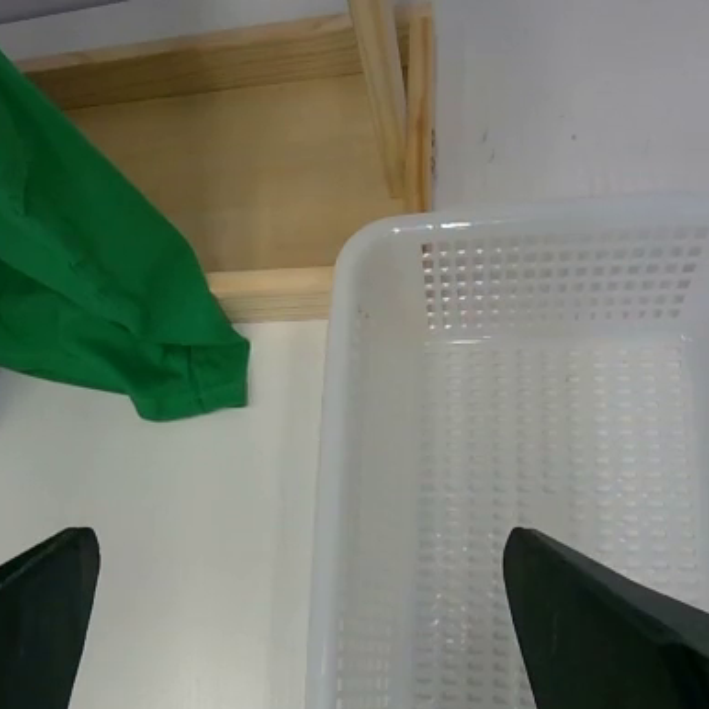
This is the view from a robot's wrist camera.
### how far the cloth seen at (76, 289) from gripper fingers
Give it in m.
0.369

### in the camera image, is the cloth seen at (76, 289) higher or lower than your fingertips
higher

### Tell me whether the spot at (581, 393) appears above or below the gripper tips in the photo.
above

